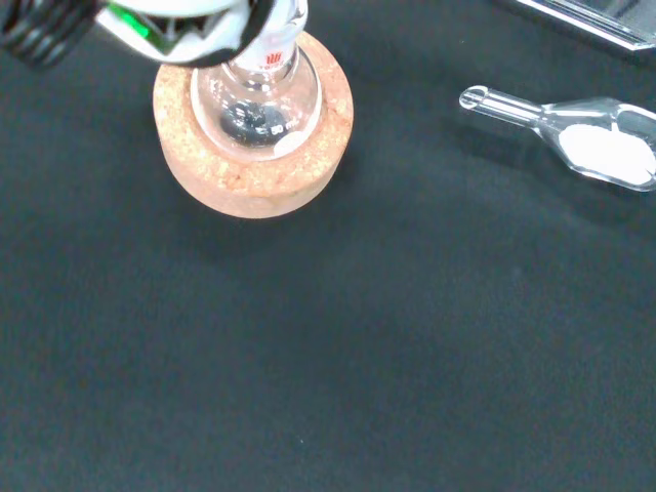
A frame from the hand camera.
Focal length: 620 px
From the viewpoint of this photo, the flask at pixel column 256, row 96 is 9 in away.
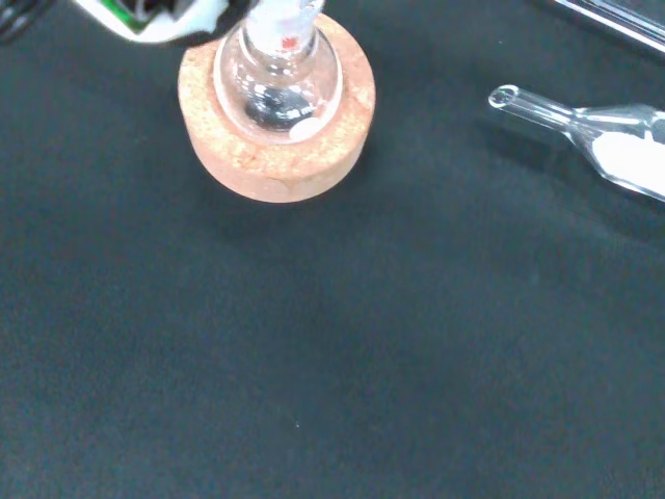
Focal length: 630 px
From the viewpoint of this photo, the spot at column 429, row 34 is 12 in away.
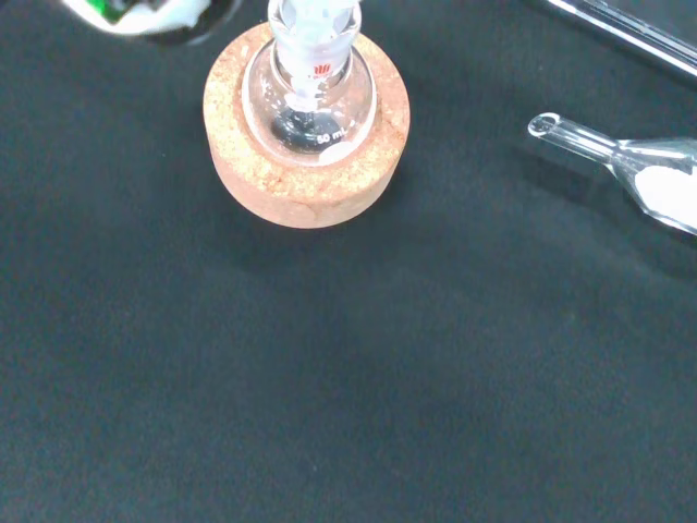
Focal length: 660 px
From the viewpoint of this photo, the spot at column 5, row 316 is 10 in away.
